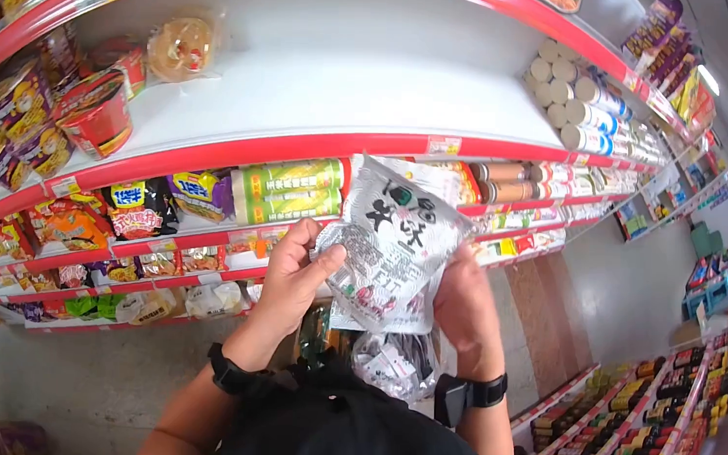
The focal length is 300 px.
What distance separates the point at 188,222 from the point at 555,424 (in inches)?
67.71

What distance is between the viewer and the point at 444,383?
0.290 metres

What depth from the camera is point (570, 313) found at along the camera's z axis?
5.155 feet

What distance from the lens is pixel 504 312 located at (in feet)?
5.083

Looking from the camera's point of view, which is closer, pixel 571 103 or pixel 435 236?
pixel 435 236

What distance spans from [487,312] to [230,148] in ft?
2.160

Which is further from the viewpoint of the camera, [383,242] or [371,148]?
[371,148]

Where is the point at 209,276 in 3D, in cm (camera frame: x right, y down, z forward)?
(-61.7, 19.4, 107.6)

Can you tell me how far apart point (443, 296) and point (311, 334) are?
760 mm

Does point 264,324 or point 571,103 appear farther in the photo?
point 571,103

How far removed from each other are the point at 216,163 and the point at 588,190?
1.376 metres

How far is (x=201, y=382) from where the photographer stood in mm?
259

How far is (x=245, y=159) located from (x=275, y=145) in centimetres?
8.2

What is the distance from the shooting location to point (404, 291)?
0.960 ft

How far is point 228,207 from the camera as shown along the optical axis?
0.619 metres

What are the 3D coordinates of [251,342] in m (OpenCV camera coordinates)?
(-0.112, 0.114, 0.269)

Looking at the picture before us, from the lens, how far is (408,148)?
0.749m

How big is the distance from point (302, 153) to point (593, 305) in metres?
2.085

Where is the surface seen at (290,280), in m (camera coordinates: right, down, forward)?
(-0.069, 0.049, 0.273)

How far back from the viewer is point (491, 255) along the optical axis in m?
1.545

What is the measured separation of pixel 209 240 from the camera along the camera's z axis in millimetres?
659
